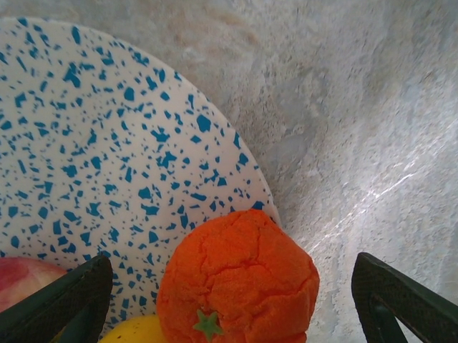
Q1. How far forward must the end effector still travel before its fingertips draw level with the round speckled plate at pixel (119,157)?
(1) 0.06m
(2) 0.11m
(3) 0.47m
(4) 0.23m
A1. 1

Q2. How far sideways must you move the gripper to be aligned with the round speckled plate?
(1) left: 0.06m
(2) right: 0.06m
A2. 1

